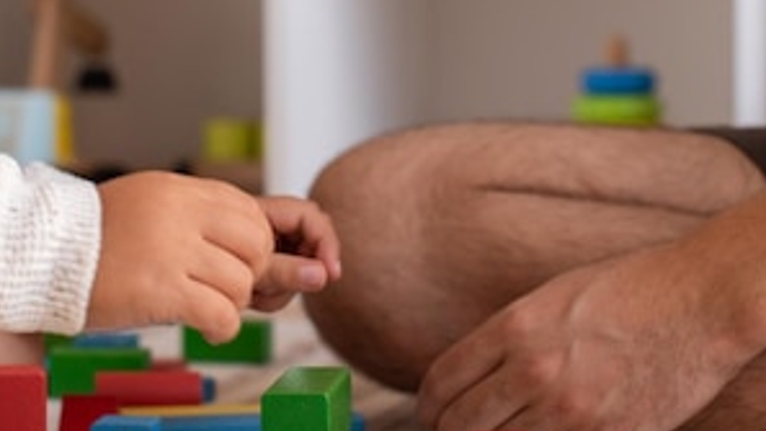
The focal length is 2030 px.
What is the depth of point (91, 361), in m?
1.261
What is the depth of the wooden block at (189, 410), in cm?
109.1
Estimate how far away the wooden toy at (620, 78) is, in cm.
181.8
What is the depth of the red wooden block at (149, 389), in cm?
116.5
